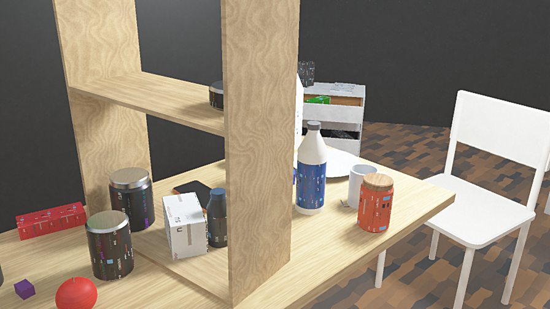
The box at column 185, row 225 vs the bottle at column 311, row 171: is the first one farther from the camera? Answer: nope
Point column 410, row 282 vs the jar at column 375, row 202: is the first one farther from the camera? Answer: yep
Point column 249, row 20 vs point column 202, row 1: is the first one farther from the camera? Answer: nope
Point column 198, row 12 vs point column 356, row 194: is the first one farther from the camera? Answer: yep
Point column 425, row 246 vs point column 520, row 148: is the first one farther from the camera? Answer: yep
